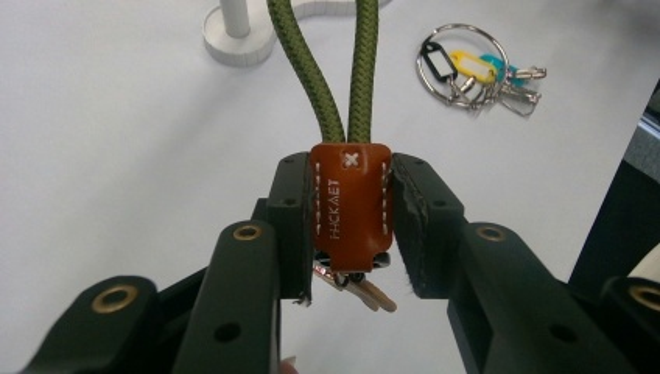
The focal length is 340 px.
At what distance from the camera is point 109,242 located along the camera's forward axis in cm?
22.5

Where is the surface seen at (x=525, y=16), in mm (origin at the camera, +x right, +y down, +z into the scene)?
(205, -179, 352)

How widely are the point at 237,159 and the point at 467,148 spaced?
0.625 ft

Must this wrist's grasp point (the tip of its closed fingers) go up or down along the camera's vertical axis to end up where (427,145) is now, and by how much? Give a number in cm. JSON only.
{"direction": "up", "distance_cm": 3.0}

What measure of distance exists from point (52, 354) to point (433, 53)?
1.095 feet

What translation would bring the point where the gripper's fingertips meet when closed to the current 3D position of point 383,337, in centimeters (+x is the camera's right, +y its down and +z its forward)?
(3.2, 10.6, 12.1)

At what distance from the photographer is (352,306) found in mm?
232

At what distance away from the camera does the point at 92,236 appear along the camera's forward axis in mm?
225

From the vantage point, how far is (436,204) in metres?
0.07

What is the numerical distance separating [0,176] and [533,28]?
1.566ft

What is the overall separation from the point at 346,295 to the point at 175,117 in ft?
0.61

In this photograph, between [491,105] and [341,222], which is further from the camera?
[491,105]

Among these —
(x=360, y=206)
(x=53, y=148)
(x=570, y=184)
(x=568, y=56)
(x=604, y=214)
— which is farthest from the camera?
(x=568, y=56)

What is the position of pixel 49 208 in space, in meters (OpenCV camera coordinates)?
(-0.191, 0.014, 0.227)

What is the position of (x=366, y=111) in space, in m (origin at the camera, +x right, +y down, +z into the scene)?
(0.010, -0.021, 0.095)

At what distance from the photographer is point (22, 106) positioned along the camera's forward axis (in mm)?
249

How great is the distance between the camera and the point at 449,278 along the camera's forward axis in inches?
3.00

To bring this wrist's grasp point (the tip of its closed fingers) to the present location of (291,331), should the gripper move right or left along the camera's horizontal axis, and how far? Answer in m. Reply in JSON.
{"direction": "left", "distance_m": 0.030}

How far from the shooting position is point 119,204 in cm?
23.4

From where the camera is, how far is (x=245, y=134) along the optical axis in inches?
10.41

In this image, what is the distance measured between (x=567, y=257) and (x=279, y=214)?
282 millimetres

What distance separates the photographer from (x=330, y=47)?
0.996 ft

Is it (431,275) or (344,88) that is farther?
(344,88)

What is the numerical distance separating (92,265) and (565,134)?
0.39 metres

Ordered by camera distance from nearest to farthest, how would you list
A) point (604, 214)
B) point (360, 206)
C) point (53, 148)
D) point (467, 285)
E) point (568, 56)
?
point (467, 285), point (360, 206), point (53, 148), point (604, 214), point (568, 56)

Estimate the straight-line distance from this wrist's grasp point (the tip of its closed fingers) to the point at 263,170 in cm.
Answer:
15.9

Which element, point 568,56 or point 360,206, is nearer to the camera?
point 360,206
